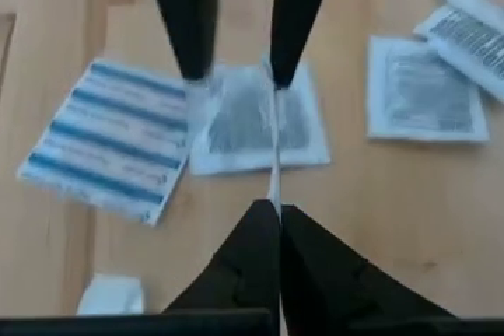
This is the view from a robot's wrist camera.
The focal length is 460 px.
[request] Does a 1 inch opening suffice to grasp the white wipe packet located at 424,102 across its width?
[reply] no
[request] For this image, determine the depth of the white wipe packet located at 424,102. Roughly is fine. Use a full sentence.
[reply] From the viewpoint of this photo, the white wipe packet located at 424,102 is 8 inches away.
